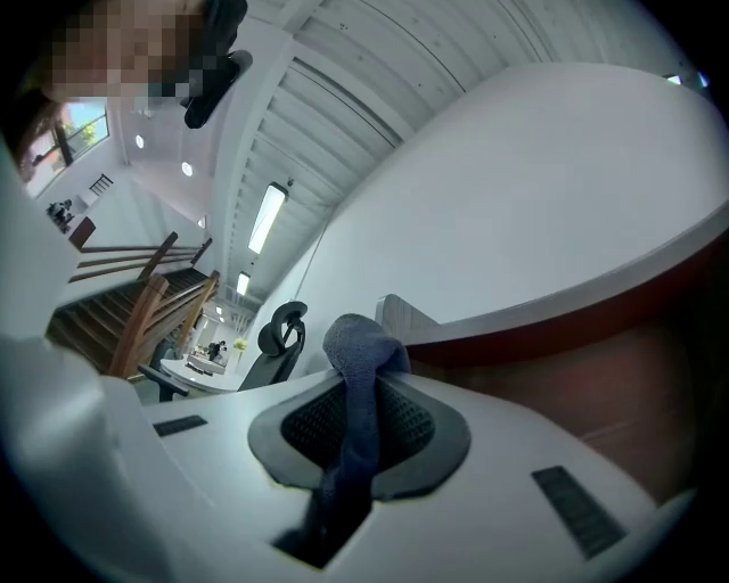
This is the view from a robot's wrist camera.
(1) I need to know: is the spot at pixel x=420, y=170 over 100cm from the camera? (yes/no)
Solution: no
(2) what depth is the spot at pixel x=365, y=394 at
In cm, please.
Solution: 9.2cm
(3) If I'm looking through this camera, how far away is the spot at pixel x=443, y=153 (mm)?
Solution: 526mm
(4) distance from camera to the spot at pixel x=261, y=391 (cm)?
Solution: 6.7cm
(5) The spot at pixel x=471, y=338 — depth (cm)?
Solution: 9.7cm
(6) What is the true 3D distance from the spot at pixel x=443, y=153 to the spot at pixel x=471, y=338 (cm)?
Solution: 73.0cm
